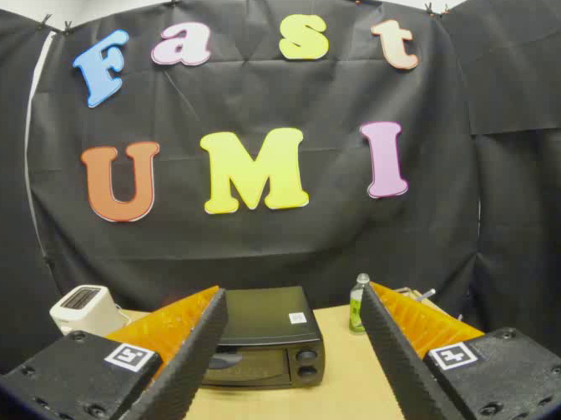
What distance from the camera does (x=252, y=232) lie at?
93.6cm

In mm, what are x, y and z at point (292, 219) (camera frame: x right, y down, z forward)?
(42, 39, 950)

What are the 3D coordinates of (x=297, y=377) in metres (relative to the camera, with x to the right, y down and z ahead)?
(0.027, 0.370, 0.431)

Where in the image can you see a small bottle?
(355, 307)

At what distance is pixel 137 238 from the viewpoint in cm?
87.8

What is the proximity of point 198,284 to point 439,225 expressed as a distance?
970 mm

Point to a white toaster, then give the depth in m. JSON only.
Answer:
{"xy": [87, 308], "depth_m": 0.523}

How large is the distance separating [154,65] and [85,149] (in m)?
0.45

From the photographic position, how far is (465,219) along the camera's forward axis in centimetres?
97.0

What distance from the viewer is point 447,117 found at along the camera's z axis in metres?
0.91

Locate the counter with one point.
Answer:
(339, 413)

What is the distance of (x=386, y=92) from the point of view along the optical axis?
3.017ft

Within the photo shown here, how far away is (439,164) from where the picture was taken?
94.8 cm

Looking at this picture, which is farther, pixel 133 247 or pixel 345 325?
pixel 133 247

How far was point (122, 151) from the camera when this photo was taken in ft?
2.78

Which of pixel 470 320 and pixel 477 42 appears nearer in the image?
pixel 477 42

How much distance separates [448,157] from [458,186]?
0.478 ft

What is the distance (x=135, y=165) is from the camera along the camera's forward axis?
861mm

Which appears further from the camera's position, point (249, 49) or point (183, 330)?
point (249, 49)

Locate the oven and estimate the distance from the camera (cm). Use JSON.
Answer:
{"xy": [266, 338], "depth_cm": 43.5}

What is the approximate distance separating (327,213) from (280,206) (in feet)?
0.56

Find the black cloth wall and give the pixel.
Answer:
(539, 215)
